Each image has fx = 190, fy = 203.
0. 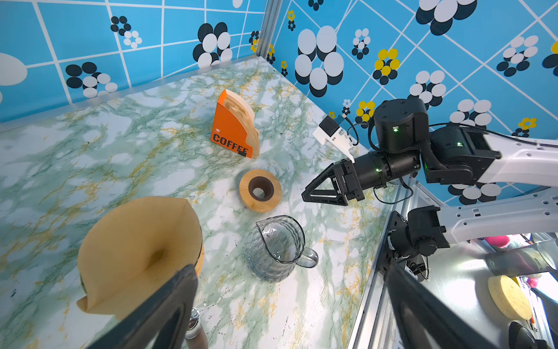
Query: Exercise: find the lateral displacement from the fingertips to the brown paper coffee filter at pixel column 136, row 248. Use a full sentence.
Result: The left-right offset of the brown paper coffee filter at pixel column 136, row 248 with respect to the end effector is 16.5 centimeters left.
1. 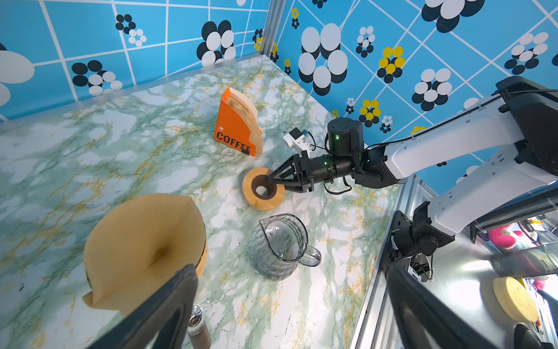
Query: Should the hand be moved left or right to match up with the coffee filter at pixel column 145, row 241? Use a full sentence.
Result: With respect to the fingers, the coffee filter at pixel column 145, row 241 is located on the left.
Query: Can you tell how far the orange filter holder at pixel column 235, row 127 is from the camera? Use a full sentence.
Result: In camera coordinates, the orange filter holder at pixel column 235, row 127 has a depth of 44.9 centimeters.
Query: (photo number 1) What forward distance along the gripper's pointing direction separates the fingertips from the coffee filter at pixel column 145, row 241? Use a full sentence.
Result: The gripper's remaining advance to be level with the coffee filter at pixel column 145, row 241 is 9.7 centimeters.
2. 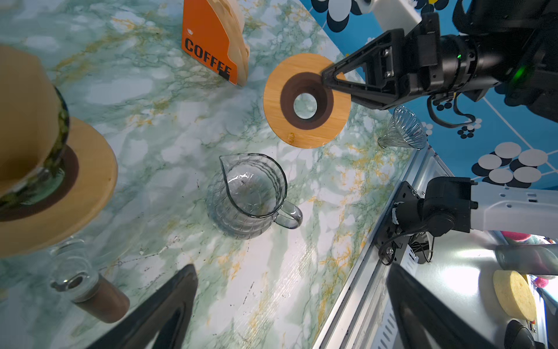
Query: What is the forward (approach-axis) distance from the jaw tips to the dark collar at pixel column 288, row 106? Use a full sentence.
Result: In the gripper's forward direction, the gap from the tips to the dark collar at pixel column 288, row 106 measures 17.3 centimeters.
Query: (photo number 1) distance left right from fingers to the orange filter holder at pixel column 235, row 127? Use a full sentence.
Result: Relative to the jaws, the side-to-side position of the orange filter holder at pixel column 235, row 127 is 12.2 centimeters left.
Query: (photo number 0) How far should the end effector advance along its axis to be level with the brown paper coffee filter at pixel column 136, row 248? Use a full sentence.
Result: Measured along the approach axis, the fingertips are short of the brown paper coffee filter at pixel column 136, row 248 by 8.9 centimeters.
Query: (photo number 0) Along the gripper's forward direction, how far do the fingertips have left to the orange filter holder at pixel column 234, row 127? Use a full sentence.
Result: In the gripper's forward direction, the gap from the tips to the orange filter holder at pixel column 234, row 127 measures 37.1 centimeters.
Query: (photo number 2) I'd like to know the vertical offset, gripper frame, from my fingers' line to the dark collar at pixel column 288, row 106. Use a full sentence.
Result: On the wrist cam picture, the dark collar at pixel column 288, row 106 is away from where the fingers aim, vertically, by 3.8 centimeters up.
